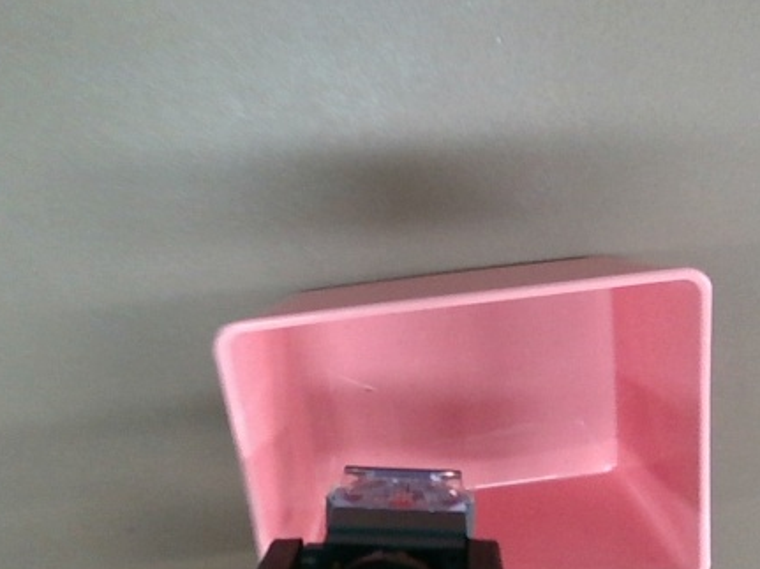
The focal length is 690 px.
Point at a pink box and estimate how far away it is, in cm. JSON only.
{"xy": [552, 379], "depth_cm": 27.9}
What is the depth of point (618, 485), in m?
0.283
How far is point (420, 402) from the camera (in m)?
0.277
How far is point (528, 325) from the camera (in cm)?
27.1
